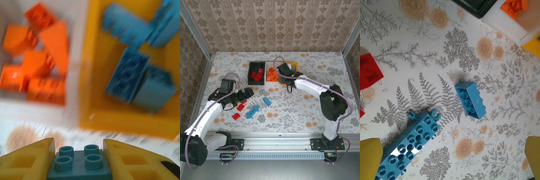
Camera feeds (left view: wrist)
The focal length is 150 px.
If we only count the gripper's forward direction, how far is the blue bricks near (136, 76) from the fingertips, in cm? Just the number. 9.0
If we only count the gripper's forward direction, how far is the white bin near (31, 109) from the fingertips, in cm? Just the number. 6.4
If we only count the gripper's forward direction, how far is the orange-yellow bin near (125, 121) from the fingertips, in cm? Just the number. 4.9
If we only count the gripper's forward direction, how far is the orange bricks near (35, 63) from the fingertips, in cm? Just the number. 10.6
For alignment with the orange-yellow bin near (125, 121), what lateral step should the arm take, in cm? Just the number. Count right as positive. +4.7
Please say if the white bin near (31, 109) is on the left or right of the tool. left
